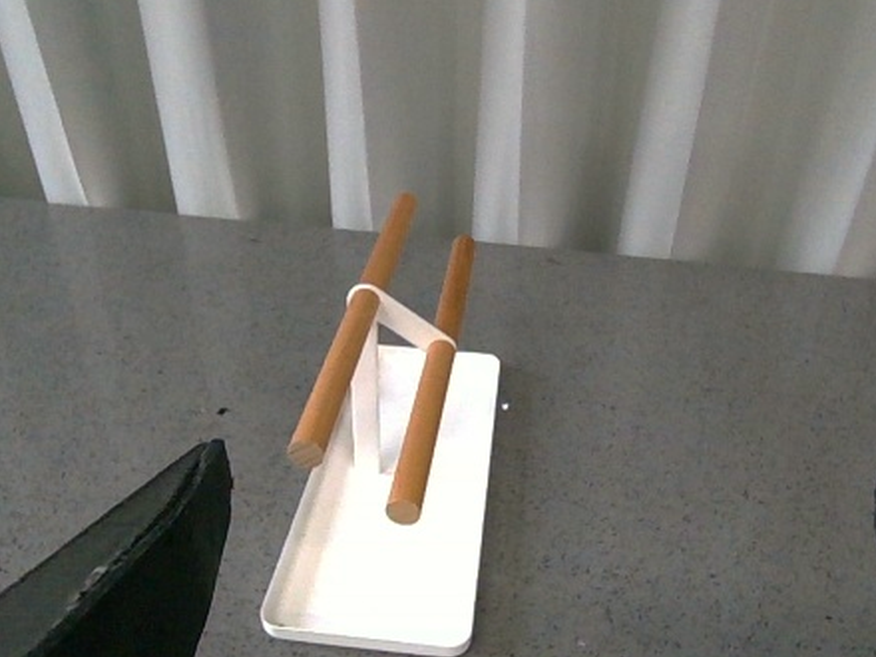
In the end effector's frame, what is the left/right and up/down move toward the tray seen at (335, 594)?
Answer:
Left: 8.0 cm, down: 26.2 cm.
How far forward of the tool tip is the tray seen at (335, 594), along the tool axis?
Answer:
Around 20.3 cm.
